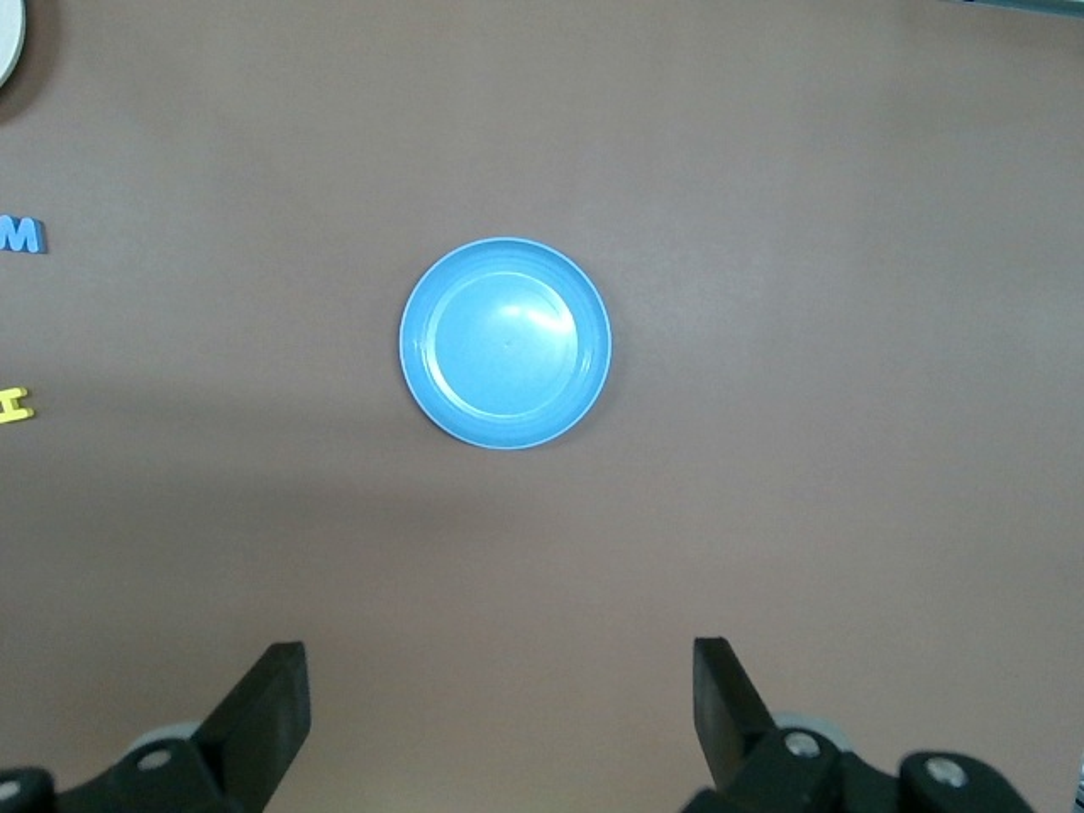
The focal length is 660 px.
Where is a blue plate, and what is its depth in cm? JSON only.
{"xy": [505, 322], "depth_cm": 62.4}
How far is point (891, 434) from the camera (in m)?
0.658
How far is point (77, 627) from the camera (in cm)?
64.9
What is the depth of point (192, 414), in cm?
63.2
